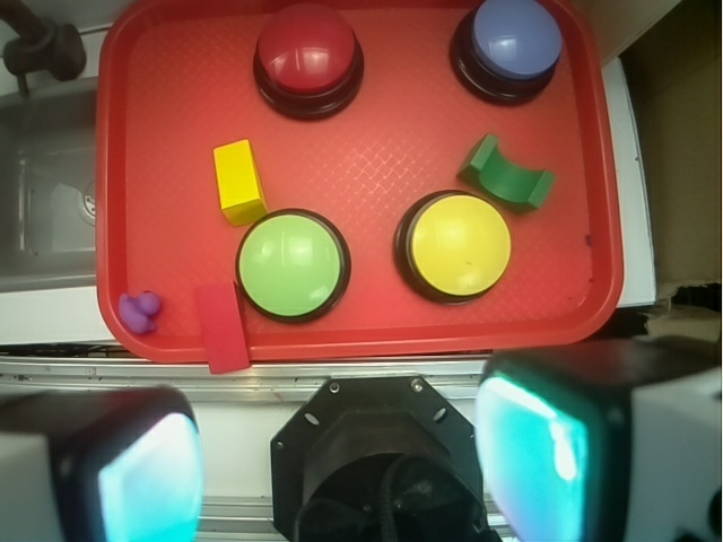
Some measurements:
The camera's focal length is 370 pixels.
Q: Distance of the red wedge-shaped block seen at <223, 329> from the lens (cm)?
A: 26.6 centimetres from the camera.
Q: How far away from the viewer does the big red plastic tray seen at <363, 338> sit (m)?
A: Close to 0.285 metres.
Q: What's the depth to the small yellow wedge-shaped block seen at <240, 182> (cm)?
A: Maybe 27.3 centimetres.
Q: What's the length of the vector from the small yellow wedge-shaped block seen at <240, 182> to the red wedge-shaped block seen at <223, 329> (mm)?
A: The distance is about 108 millimetres.
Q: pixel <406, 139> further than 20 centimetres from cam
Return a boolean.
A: true
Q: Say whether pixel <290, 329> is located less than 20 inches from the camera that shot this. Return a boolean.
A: true
